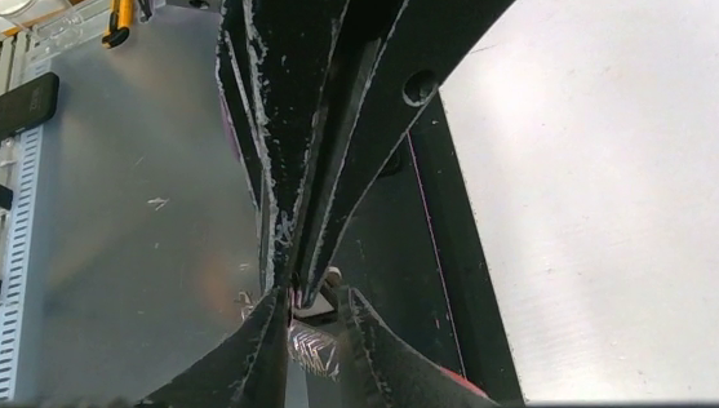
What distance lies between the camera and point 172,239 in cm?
56.7

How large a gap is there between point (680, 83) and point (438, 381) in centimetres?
47.0

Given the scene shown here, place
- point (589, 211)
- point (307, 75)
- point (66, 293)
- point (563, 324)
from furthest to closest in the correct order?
point (66, 293), point (589, 211), point (563, 324), point (307, 75)

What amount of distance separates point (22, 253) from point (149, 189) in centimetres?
18.4

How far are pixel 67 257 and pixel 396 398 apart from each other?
2.066 feet

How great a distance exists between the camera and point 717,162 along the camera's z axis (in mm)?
434

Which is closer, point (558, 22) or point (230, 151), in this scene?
point (558, 22)

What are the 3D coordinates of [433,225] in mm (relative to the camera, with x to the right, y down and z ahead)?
(62, 19, 483)

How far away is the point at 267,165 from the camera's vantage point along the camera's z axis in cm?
13.8

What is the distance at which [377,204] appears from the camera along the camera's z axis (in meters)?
0.506

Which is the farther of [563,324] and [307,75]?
[563,324]

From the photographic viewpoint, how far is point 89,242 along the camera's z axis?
604 millimetres

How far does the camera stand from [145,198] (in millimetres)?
603

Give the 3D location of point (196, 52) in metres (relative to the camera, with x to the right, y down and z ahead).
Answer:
(-0.199, -0.185, 0.675)

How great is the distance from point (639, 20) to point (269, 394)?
1.704 feet

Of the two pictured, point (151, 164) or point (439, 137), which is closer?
point (439, 137)

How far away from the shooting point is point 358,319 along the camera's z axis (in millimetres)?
119

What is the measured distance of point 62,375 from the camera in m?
0.540

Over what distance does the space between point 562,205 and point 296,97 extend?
0.374 metres

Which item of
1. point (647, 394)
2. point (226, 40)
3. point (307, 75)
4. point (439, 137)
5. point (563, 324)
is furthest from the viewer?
point (439, 137)

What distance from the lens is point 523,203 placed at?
1.529 feet

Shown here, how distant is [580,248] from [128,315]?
425mm

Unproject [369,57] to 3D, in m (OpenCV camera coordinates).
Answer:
(0.002, -0.032, 0.124)
